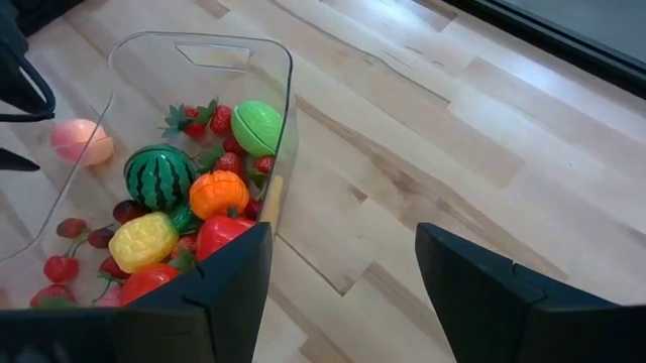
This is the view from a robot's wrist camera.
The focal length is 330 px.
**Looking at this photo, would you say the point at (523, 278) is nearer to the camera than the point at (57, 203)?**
yep

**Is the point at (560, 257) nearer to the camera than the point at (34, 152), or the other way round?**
That's the point at (560, 257).

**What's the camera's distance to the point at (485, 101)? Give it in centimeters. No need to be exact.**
The depth is 36 cm.

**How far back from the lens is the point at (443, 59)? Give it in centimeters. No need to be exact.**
Depth: 38 cm.

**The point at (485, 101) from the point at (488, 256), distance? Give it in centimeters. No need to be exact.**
Roughly 33 cm.

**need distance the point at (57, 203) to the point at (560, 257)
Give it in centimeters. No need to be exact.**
~50 cm

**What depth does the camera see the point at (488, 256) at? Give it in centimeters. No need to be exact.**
8 cm or so.

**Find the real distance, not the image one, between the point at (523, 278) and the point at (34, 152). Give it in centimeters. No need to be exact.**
Just about 50 cm.

